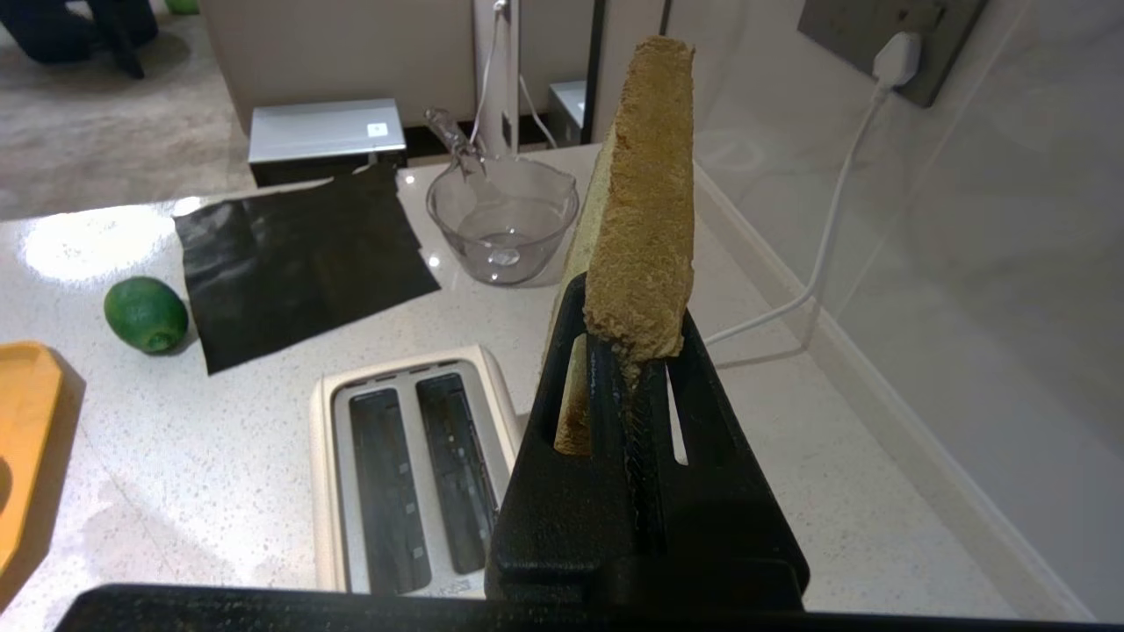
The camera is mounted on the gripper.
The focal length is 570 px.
Where would you grab the yellow tray @ (x=37, y=396), its right or left side, to pull it in toward the middle of the image? Right
Is the yellow tray @ (x=37, y=396) farther from the right or left edge of the photo? Right
